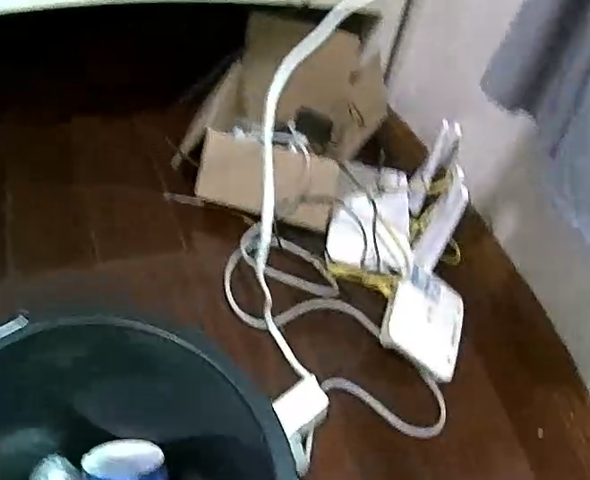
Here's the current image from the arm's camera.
(1) Is the spot at pixel (247,265) less than 100 centimetres away from where the picture was taken?
Solution: Yes
(2) depth from camera for the spot at pixel (527,221)
Answer in centimetres.
Solution: 76.5 centimetres
(3) What's the straight distance from the spot at pixel (434,63) over to the spot at pixel (309,235) (centimetres)?
Solution: 38.8 centimetres
